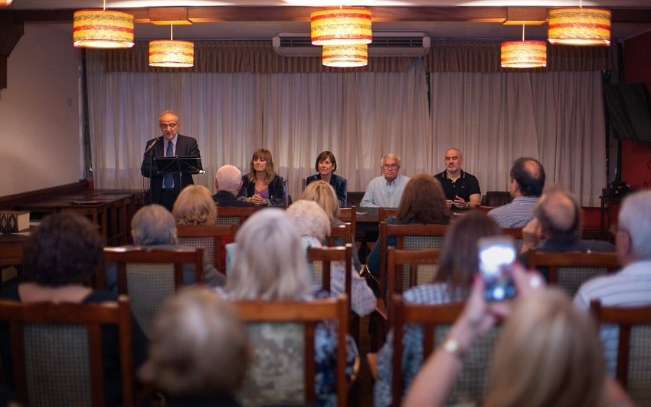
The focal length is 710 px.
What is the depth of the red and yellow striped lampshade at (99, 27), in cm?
459.4
